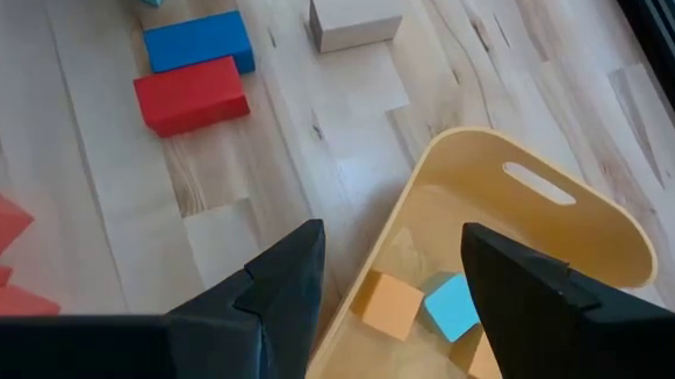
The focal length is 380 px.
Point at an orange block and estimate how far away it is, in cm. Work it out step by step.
Location: (390, 302)
Opposite edges: (375, 330), (400, 280)
Size in pixels = sqrt((400 - 375)^2 + (330 - 280)^2) = 56 px
True size: about 3.1 cm
Depth = focal length * true size / size in pixels = 380 * 3.1 / 56 = 21.0 cm
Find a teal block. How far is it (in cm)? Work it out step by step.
Location: (454, 305)
Opposite edges: (438, 286), (471, 328)
Size in pixels = sqrt((471 - 438)^2 + (328 - 286)^2) = 53 px
True size: about 3.1 cm
Depth = focal length * true size / size in pixels = 380 * 3.1 / 53 = 22.2 cm
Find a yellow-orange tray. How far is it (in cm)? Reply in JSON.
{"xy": [565, 209], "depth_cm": 22.4}
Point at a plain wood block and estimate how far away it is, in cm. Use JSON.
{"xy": [353, 19], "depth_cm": 25.7}
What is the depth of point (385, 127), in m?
0.274
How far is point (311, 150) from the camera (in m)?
0.261
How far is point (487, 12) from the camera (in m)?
0.311
